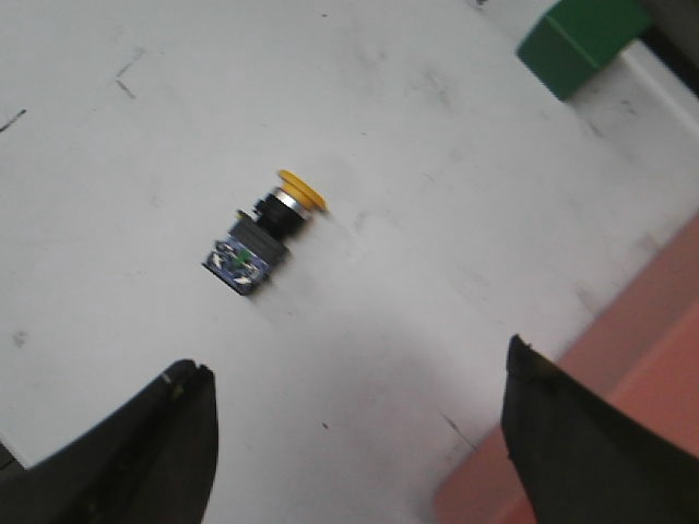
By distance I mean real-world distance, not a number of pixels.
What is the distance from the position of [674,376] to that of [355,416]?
0.21 metres

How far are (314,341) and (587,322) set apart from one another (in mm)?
179

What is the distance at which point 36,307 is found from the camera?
0.34 m

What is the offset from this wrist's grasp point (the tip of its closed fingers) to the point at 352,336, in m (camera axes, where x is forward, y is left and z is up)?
(0.231, -0.001, -0.025)

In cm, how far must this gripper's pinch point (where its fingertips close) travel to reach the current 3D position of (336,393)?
23.4

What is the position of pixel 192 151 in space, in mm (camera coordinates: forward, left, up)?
(353, 100, 64)

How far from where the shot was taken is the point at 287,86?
1.183 feet

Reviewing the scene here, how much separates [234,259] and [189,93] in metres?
0.12

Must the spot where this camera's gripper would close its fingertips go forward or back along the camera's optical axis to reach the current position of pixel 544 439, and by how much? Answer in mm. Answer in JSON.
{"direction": "back", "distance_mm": 22}

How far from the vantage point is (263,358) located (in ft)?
1.12

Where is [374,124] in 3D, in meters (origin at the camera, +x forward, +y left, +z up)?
(0.361, -0.019, 0.084)

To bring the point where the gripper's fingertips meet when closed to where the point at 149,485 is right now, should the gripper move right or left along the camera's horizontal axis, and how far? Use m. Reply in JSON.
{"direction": "left", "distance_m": 0.034}

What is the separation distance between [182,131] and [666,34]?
33.0cm

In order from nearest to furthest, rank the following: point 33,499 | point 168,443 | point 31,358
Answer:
point 33,499, point 168,443, point 31,358

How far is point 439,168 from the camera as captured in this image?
0.36 metres

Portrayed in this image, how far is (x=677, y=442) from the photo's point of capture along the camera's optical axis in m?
0.35

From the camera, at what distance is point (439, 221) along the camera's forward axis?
14.06 inches

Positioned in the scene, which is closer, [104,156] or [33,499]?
[33,499]

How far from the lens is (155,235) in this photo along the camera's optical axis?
1.137 ft

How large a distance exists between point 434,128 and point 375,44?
0.229ft

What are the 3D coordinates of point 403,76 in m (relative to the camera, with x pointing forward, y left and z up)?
(0.365, -0.039, 0.117)

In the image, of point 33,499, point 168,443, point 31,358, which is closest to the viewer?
point 33,499

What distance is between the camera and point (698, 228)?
1.083ft

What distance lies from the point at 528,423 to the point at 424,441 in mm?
258

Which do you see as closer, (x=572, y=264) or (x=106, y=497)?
(x=106, y=497)

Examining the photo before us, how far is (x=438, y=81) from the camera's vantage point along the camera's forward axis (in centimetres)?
36.6

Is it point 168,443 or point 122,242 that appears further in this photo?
point 122,242
